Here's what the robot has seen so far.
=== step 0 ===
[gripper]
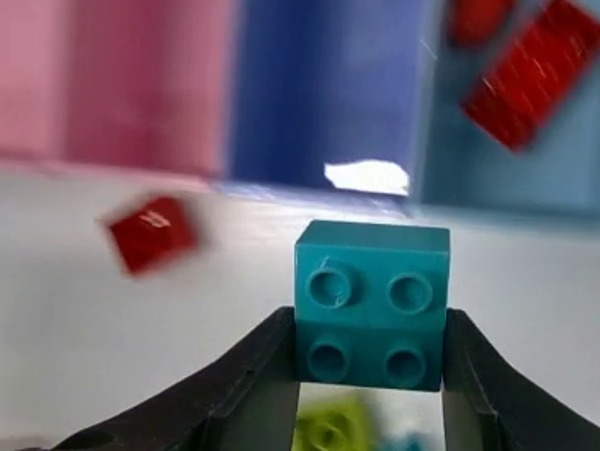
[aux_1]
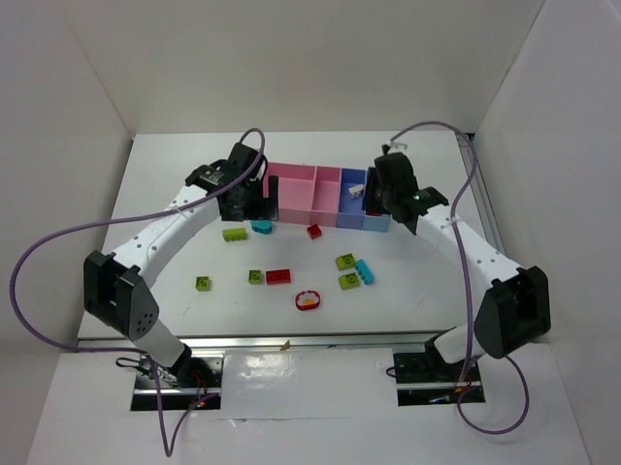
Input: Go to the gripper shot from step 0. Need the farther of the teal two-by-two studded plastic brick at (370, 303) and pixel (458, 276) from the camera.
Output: Pixel (458, 276).
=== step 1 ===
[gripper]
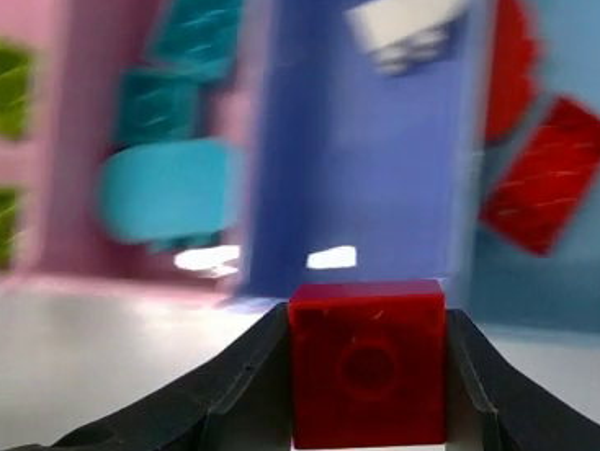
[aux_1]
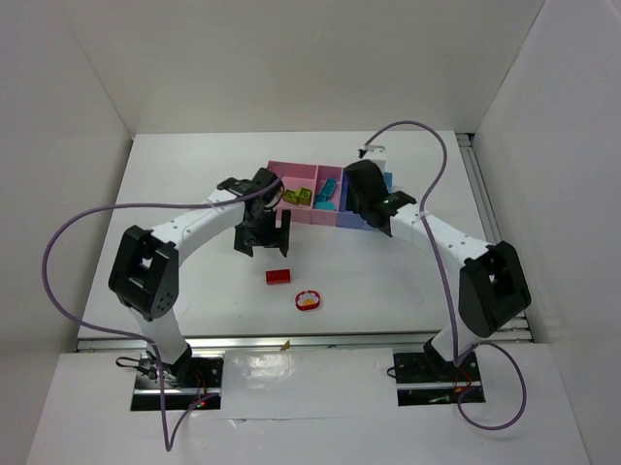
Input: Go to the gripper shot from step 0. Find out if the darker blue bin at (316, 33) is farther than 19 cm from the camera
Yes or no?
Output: Yes.
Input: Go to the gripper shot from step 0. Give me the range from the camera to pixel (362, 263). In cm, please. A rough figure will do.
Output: 13 cm.
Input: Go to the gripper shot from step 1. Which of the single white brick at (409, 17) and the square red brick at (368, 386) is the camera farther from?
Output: The single white brick.
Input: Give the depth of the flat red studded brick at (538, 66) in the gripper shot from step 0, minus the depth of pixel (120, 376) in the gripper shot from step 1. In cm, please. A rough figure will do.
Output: -5 cm.
